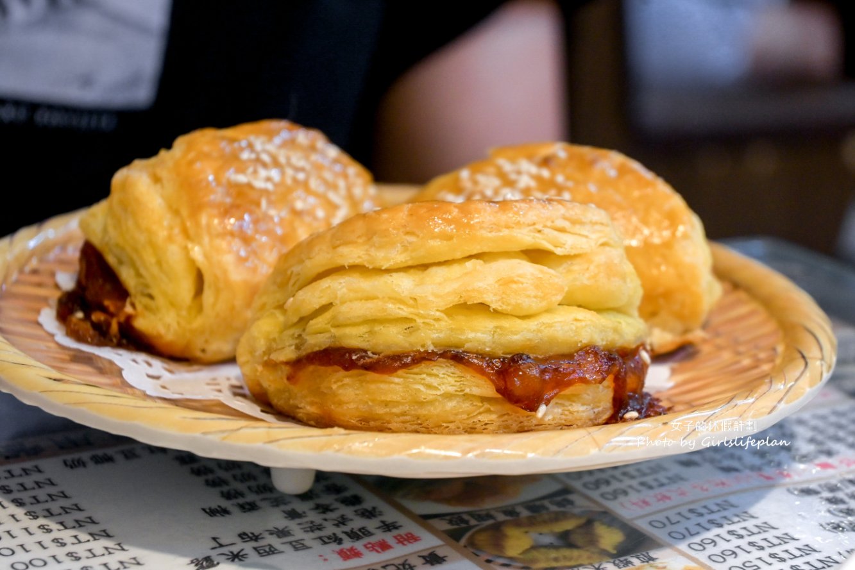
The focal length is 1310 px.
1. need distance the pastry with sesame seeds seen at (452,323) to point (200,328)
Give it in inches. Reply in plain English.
In the real scene, the pastry with sesame seeds seen at (452,323) and point (200,328) are separated by 2.7 inches, point to point.
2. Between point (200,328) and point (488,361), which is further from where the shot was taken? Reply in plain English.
Of point (488,361) and point (200,328), the one sitting further away is point (200,328).
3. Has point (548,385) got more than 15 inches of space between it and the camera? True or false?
False.
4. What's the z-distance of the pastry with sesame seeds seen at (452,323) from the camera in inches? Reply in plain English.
The distance between the lens and the pastry with sesame seeds seen at (452,323) is 9.6 inches.
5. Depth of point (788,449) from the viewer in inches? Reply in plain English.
In this image, the depth of point (788,449) is roughly 11.2 inches.
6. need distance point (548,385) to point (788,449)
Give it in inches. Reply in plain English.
distance from point (548,385) to point (788,449) is roughly 2.8 inches
